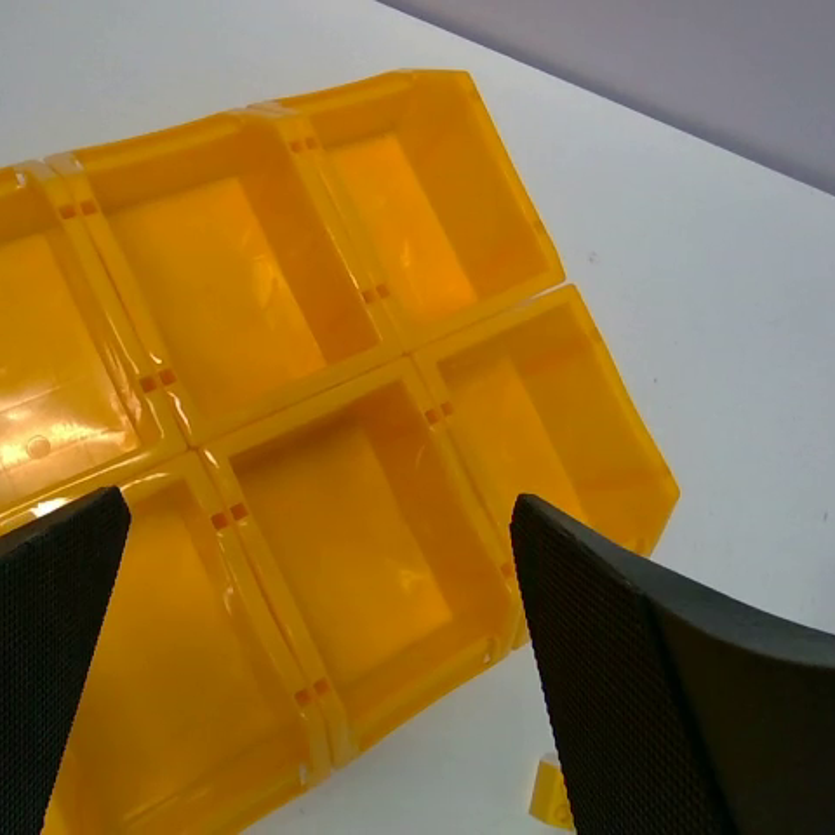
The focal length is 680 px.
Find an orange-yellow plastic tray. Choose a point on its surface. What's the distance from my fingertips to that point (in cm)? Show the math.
Where the fingertips would meet: pixel (314, 502), depth ≈ 14.9 cm
Orange-yellow plastic tray: pixel (284, 320), depth ≈ 41.7 cm
Forward = object depth - fingertip depth = 41.7 - 14.9 = 26.8 cm
Right of the fingertips ≈ -2.9 cm
Down from the fingertips ≈ -7.9 cm
Distance = √(forward² + right² + down²) = √(26.8² + (-2.9)² + (-7.9)²) = 28.1 cm
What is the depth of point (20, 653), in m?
0.104
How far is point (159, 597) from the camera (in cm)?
36.3
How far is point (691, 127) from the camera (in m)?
0.564
